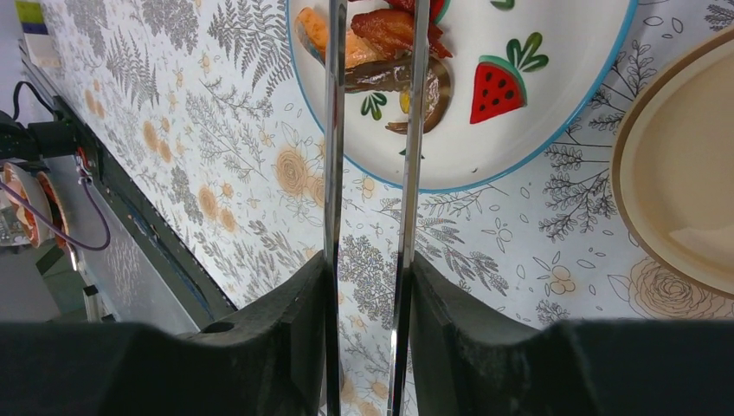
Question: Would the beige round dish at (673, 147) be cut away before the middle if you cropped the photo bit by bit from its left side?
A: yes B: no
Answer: B

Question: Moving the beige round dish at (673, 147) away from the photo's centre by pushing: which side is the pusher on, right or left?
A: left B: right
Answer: A

